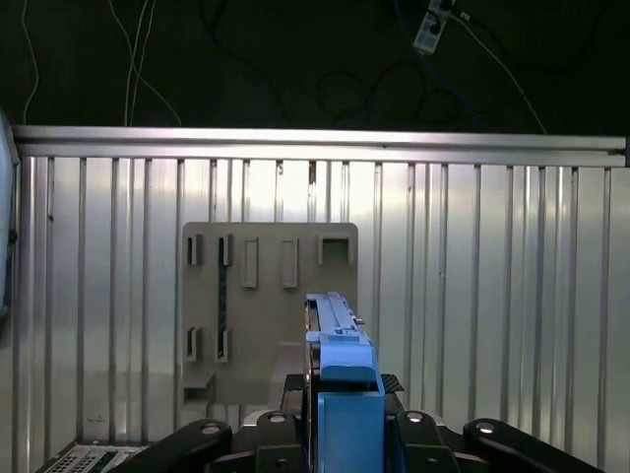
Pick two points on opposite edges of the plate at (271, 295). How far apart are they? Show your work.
Actual size ~ 21.5 cm
Edges: (268, 223), (268, 404)
Size in the image = 404 - 223 = 181 px
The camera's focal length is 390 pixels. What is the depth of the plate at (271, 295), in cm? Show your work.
Distance = focal length * actual size / size in the image = 390 * 21.5 / 181 = 46.3 cm
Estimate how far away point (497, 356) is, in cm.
47.0
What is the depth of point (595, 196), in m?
0.469
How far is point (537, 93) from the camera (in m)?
1.294
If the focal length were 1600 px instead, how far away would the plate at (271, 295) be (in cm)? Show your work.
Distance = focal length * actual size / size in the image = 1600 * 21.5 / 181 = 190.1 cm
